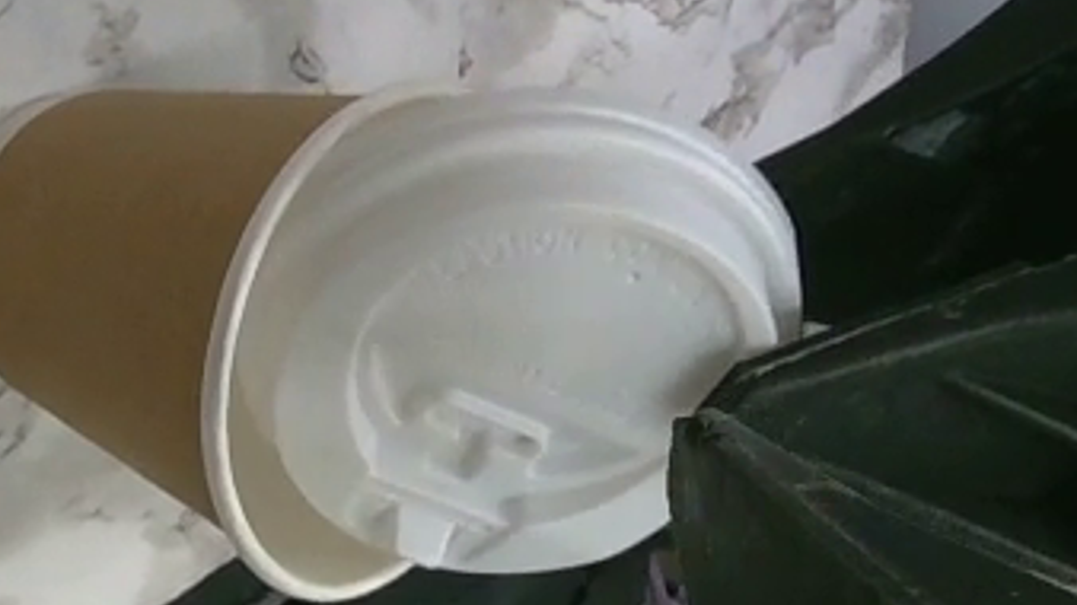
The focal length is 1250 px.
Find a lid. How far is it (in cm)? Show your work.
Pixel: (508, 281)
Opposite edges: (356, 536), (649, 115)
Size in pixels = sqrt((649 - 356)**2 + (536 - 115)**2) = 513 px
Actual size ~ 7.7 cm
Distance from the camera = focal length * actual size / size in pixels = 1250 * 7.7 / 513 = 18.8 cm
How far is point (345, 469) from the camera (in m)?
0.19
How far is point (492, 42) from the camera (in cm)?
37.4
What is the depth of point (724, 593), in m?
0.13
